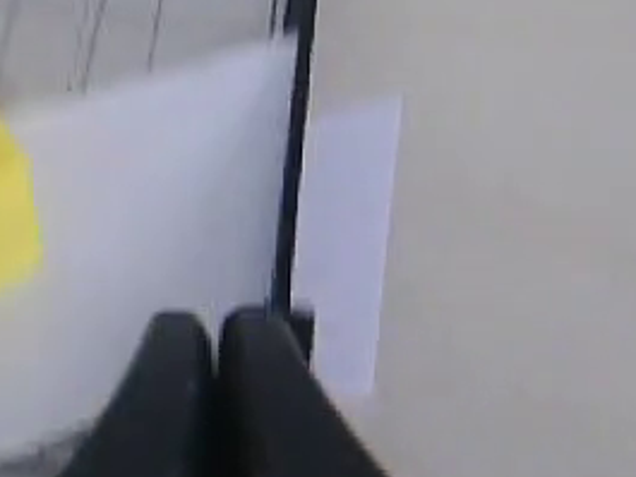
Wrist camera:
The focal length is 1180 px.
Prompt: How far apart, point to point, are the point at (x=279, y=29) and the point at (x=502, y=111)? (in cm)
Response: 9.3 cm

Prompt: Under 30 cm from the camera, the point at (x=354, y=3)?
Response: Nope

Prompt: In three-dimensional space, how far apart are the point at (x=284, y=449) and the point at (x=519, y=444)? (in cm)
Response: 30.9 cm

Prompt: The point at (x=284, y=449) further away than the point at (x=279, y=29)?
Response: Nope

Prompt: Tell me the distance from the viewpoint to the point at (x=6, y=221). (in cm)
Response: 32.1 cm

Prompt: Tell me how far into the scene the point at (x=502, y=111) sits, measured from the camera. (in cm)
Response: 44.3 cm

